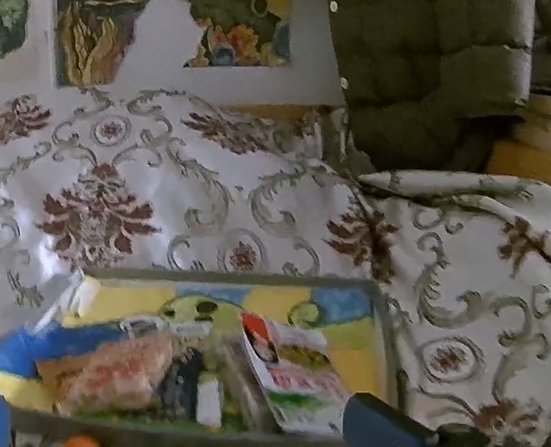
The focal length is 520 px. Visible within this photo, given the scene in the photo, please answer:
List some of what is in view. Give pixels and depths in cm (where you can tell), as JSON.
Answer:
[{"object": "blue-yellow bag", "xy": [22, 363], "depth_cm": 44.4}, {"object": "dark packet", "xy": [181, 381], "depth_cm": 44.0}, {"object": "pinkish clear-wrapped packet", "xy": [118, 374]}, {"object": "red-and-white packet", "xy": [301, 374], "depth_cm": 42.4}, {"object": "tray", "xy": [385, 338], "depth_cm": 47.4}]

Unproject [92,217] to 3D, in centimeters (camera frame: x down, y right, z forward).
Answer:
(-1.0, -23.9, 66.1)

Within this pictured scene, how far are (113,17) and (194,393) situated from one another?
93.1 cm

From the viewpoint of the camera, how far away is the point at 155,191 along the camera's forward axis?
0.704 metres

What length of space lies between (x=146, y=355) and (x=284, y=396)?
12.4 centimetres

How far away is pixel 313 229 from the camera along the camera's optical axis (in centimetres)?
69.4

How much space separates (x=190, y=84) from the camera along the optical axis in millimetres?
1139

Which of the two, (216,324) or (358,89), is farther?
(358,89)

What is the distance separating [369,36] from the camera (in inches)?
32.42

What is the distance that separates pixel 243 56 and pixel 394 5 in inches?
18.06

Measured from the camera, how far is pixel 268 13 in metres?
1.115

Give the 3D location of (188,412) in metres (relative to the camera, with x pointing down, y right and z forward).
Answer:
(0.155, -0.069, 0.408)

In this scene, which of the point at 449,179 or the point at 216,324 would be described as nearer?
the point at 216,324

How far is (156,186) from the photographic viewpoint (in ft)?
2.327

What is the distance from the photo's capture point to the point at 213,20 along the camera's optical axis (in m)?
1.106

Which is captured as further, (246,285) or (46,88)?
(46,88)

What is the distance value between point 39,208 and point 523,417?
0.618 metres

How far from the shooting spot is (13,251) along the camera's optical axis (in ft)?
1.971
